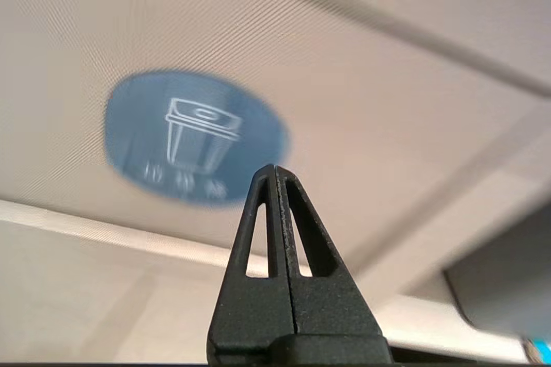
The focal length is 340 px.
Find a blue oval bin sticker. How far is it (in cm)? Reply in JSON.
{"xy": [193, 132], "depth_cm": 17.7}
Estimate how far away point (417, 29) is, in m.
0.134
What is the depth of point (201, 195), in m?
0.220
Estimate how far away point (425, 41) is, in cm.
13.8
